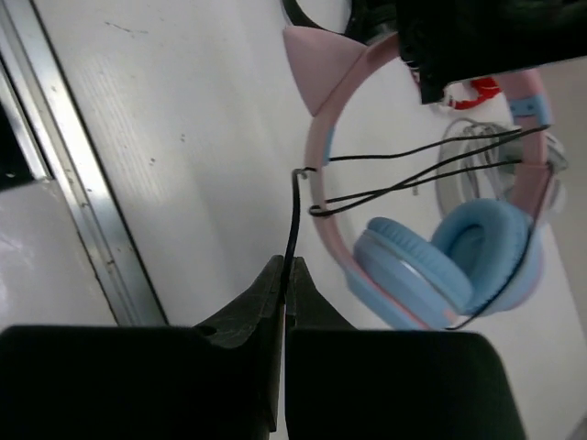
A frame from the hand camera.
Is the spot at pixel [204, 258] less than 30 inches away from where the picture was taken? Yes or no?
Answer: yes
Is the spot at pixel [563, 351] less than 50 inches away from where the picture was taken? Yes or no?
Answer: yes
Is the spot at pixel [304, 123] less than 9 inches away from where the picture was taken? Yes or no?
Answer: no
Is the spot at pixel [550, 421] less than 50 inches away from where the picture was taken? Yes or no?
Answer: yes
